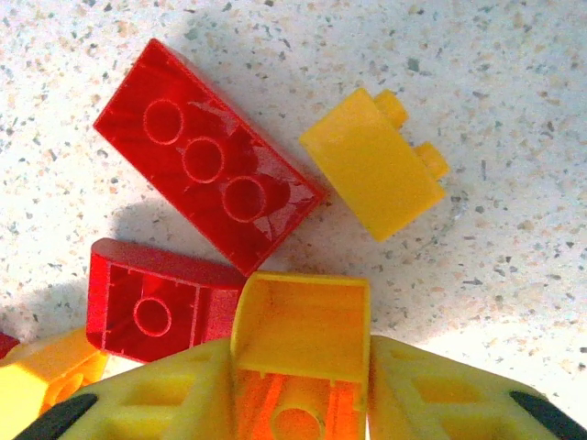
Question: Sorting the yellow lego at [383, 178] and the red lego at [196, 150] by pixel x in descending order, which comes first, the red lego at [196, 150] or the yellow lego at [383, 178]?
[1] the yellow lego
[2] the red lego
Answer: 1

Question: Which side of the red lego at [196, 150] do I nudge, left or right, so it ends up farther from the middle of the image?
[1] left
[2] right
Answer: 2

Question: Would pulling the yellow lego at [383, 178] to the left bring it closer to the centre of the photo?
[1] yes
[2] no
Answer: 1

